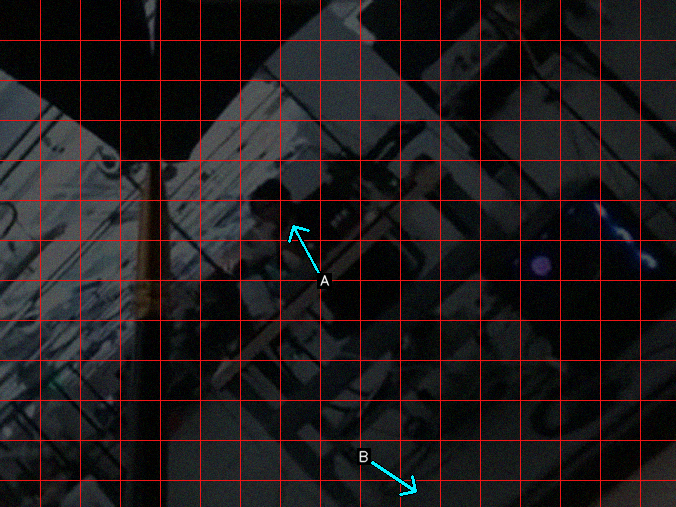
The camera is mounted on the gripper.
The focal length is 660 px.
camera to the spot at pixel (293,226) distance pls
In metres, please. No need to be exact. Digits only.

3.0

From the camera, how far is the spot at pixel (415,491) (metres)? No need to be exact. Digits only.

2.6

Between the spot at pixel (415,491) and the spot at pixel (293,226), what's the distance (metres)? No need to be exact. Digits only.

1.2

